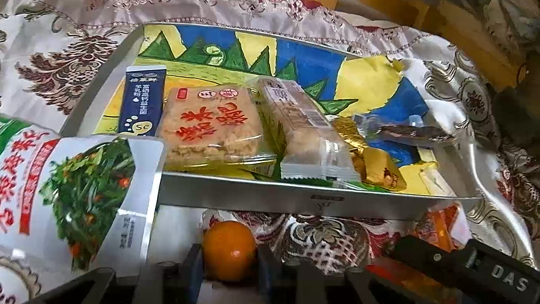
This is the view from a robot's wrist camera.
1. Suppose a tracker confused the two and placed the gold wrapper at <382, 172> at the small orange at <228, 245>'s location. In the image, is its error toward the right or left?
Left
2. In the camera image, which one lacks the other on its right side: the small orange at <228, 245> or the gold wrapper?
The gold wrapper
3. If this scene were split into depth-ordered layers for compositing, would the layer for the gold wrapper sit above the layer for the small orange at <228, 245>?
No
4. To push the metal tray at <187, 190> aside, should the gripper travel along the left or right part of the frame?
Left
